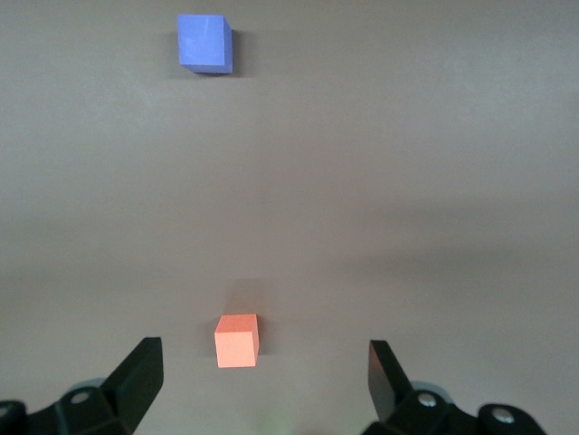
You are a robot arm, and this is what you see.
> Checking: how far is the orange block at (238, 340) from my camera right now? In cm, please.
55.2 centimeters
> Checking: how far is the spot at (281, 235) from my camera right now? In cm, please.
57.1 centimeters
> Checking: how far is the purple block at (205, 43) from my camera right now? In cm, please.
45.4 centimeters
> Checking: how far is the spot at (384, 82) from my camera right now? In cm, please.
51.7 centimeters
